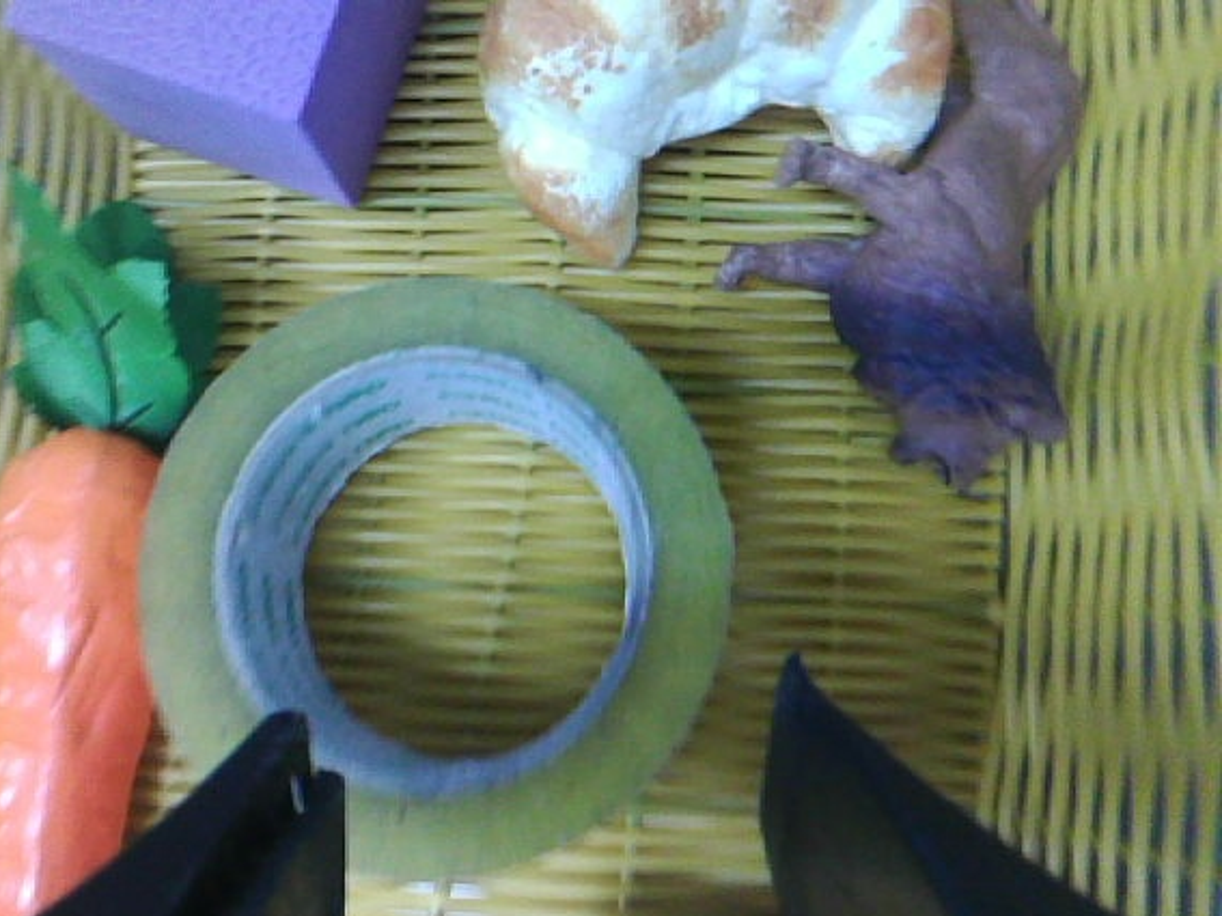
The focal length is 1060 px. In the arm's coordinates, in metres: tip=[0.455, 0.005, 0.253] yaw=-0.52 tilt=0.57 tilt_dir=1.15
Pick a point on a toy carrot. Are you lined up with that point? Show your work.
Toy carrot: at (117, 332)
Going straight down, the gripper lands at: (575, 758)
Offset right in the picture: about -0.094 m
Offset up in the picture: about 0.088 m
Picture right, in the arm's axes = (cos(yaw), sin(yaw)) = (cos(-0.52), sin(-0.52)) = (0.868, -0.497)
Picture up, in the arm's axes = (-sin(yaw), cos(yaw)) = (0.497, 0.868)
Move = offset right * picture right + offset up * picture up = -0.094 * (0.868, -0.497) + 0.088 * (0.497, 0.868) = (-0.038, 0.123) m
New position = tip + move = (0.455, 0.005) + (-0.038, 0.123) = (0.417, 0.128) m
Length of the move = sqrt((-0.038)^2 + 0.123^2) = 0.129 m
Lined up (within 0.02 m)? 0.129 >= 0.02, so no
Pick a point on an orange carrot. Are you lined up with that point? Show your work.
Orange carrot: at (65, 684)
Going straight down, the gripper lands at: (575, 758)
Offset right in the picture: about -0.103 m
Offset up in the picture: about 0.016 m
Picture right, in the arm's axes = (cos(yaw), sin(yaw)) = (cos(-0.52), sin(-0.52)) = (0.868, -0.497)
Picture up, in the arm's axes = (-sin(yaw), cos(yaw)) = (0.497, 0.868)
Move = offset right * picture right + offset up * picture up = -0.103 * (0.868, -0.497) + 0.016 * (0.497, 0.868) = (-0.081, 0.065) m
New position = tip + move = (0.455, 0.005) + (-0.081, 0.065) = (0.374, 0.070) m
Length of the move = sqrt((-0.081)^2 + 0.065^2) = 0.104 m
Lined up (within 0.02 m)? 0.104 >= 0.02, so no
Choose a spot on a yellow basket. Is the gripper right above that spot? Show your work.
Yellow basket: at (1022, 634)
Going straight down, the gripper lands at: (575, 758)
Offset right in the picture: about 0.098 m
Offset up in the picture: about 0.024 m
Picture right, in the arm's axes = (cos(yaw), sin(yaw)) = (cos(-0.52), sin(-0.52)) = (0.868, -0.497)
Picture up, in the arm's axes = (-sin(yaw), cos(yaw)) = (0.497, 0.868)
Move = offset right * picture right + offset up * picture up = 0.098 * (0.868, -0.497) + 0.024 * (0.497, 0.868) = (0.097, -0.028) m
New position = tip + move = (0.455, 0.005) + (0.097, -0.028) = (0.552, -0.023) m
Length of the move = sqrt(0.097^2 + (-0.028)^2) = 0.101 m
Lined up (within 0.02 m)? 0.101 >= 0.02, so no
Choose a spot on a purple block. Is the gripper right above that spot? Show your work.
Purple block: at (276, 91)
Going straight down, the gripper lands at: (575, 758)
Offset right in the picture: about -0.052 m
Offset up in the picture: about 0.123 m
Picture right, in the arm's axes = (cos(yaw), sin(yaw)) = (cos(-0.52), sin(-0.52)) = (0.868, -0.497)
Picture up, in the arm's axes = (-sin(yaw), cos(yaw)) = (0.497, 0.868)
Move = offset right * picture right + offset up * picture up = -0.052 * (0.868, -0.497) + 0.123 * (0.497, 0.868) = (0.016, 0.133) m
New position = tip + move = (0.455, 0.005) + (0.016, 0.133) = (0.471, 0.138) m
Length of the move = sqrt(0.016^2 + 0.133^2) = 0.134 m
Lined up (within 0.02 m)? 0.134 >= 0.02, so no
